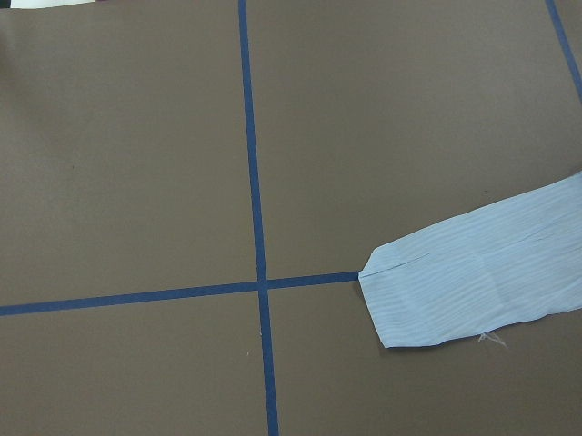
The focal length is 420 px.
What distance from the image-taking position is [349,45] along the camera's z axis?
532mm

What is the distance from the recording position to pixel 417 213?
1.530 feet

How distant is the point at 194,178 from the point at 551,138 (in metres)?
0.416

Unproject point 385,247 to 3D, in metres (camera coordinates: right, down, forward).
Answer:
(0.101, 0.029, 0.455)

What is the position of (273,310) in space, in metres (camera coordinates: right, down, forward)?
(-0.019, 0.093, 0.439)

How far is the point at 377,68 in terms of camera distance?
52.2cm

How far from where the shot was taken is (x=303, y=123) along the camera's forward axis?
0.502 m

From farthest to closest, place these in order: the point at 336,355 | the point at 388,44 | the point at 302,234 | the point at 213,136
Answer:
the point at 388,44, the point at 213,136, the point at 302,234, the point at 336,355

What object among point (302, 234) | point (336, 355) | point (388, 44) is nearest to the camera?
point (336, 355)

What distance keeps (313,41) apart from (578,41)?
0.334m

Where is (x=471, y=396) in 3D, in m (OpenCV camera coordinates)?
(0.175, 0.171, 0.411)

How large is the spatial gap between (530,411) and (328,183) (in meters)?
0.303

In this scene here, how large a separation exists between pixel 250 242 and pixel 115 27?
34.2 cm

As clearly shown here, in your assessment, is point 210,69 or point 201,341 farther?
point 210,69

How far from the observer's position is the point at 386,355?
424 mm

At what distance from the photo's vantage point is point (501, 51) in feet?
1.723

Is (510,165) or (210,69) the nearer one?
(510,165)

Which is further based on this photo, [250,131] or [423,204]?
[250,131]

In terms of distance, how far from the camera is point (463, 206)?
468mm

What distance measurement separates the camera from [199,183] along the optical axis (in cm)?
48.2

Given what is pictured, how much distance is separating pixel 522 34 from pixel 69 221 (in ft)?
1.941

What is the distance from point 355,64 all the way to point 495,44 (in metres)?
0.178

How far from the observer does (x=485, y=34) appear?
0.533 meters
